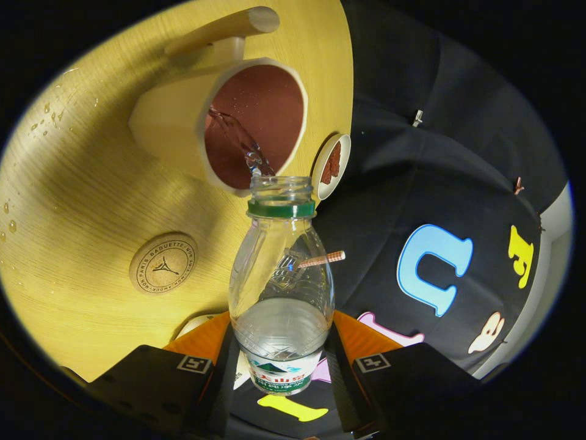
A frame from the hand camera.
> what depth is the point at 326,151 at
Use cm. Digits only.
43.8
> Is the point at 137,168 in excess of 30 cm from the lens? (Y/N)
N
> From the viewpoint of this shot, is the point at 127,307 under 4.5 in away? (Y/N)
N
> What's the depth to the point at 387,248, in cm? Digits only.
59.0
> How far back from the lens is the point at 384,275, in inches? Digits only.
21.9
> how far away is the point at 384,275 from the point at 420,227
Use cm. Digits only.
23.9
